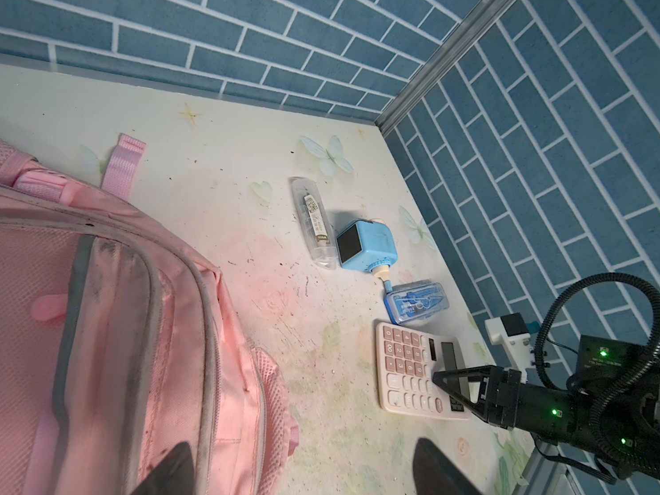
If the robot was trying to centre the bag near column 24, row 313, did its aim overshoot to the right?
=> yes
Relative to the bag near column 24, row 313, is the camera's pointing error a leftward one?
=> no
